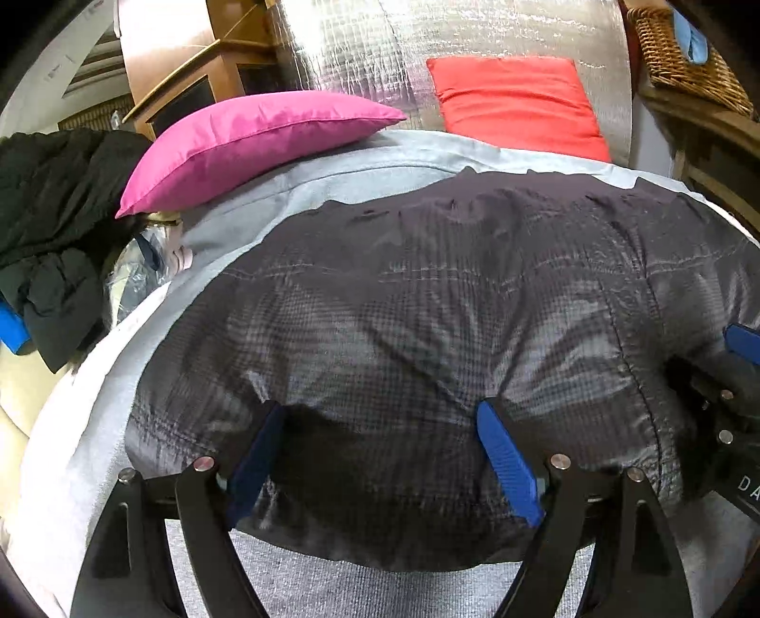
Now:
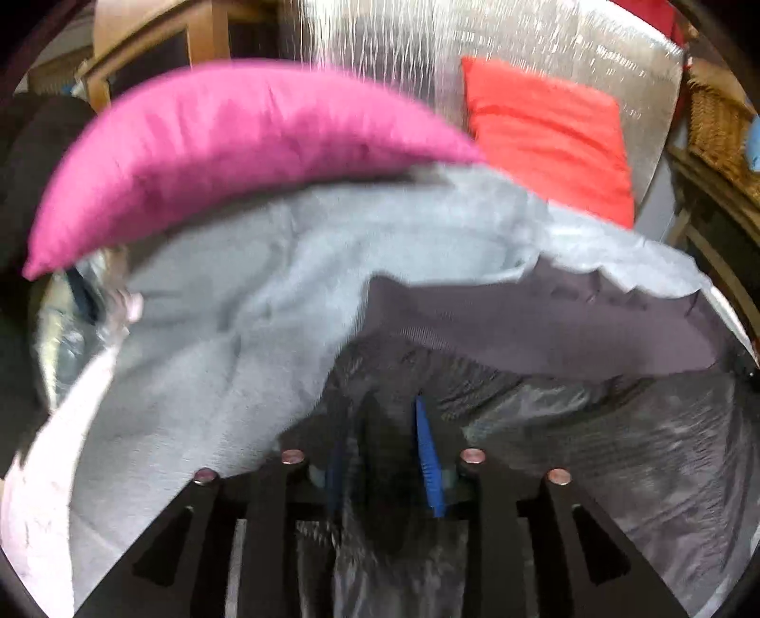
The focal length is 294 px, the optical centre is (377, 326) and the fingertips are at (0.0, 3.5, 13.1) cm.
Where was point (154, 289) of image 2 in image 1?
[201, 240]
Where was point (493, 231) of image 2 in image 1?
[429, 164]
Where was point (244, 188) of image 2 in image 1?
[253, 163]
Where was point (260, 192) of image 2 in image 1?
[267, 171]
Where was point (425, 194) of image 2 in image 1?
[374, 151]
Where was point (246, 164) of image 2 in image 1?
[252, 145]
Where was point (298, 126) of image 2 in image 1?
[276, 120]
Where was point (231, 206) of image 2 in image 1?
[249, 182]
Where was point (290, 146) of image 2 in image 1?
[273, 132]
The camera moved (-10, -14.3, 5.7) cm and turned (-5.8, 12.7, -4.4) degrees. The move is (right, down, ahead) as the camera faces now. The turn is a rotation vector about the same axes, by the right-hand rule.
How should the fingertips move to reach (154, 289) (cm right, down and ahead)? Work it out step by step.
Match in image 1: (201, 240)
Lens distortion: too large to triangulate
Estimated depth ≈ 22.1 cm
Right of the camera ≈ -21.5 cm
Down from the camera ≈ -3.5 cm
Offset = (right, down, depth) - fingertips = (-21.5, -3.5, 22.1) - (0.0, 3.5, 13.1) = (-21.5, -7.0, 9.0) cm
Between the fingers? no
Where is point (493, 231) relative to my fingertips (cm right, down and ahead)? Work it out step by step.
Match in image 1: (429, 164)
Lens distortion: significant, but it mostly cancels in the depth
Corrected for the turn = (429, 164) rotated by (5.8, -12.7, 4.4) degrees = (378, 129)
Disparity in x = 378 - 493 = -115 px
Pixels from centre = 378 - 377 = 1 px
Depth = (focal length × move right - pixels from centre × move ahead) / disparity = (294 × (-10) - 1 × 5.7) / (-115) = (-2940 - 5.7) / (-115) = -2945.7 / (-115) = 25.6 cm
Right of the camera ≈ 11.2 cm
Down from the camera ≈ -9.1 cm
Offset = (right, down, depth) - fingertips = (11.2, -9.1, 25.6) - (0.0, 3.5, 13.1) = (11.2, -12.6, 12.5) cm
Between the fingers? no
